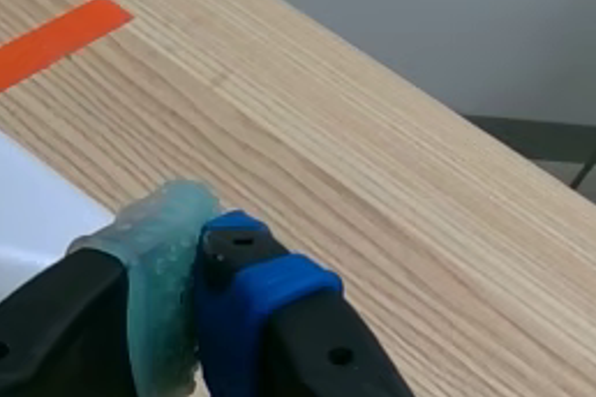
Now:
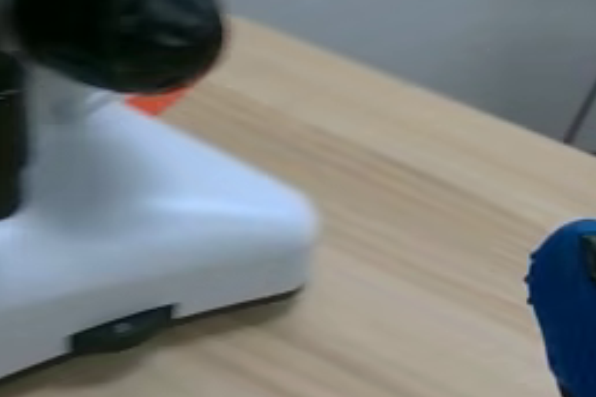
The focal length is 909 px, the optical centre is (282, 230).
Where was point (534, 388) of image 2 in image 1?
out of view
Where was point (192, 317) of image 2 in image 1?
out of view
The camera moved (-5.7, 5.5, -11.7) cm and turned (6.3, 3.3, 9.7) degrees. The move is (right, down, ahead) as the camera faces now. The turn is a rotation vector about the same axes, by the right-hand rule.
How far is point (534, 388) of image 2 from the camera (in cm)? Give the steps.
Same point in image 1: out of view, so can't triangulate
Depth ≈ 36.9 cm
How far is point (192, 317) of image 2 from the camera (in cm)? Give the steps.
Same point in image 1: out of view, so can't triangulate
Depth ≈ 37.0 cm
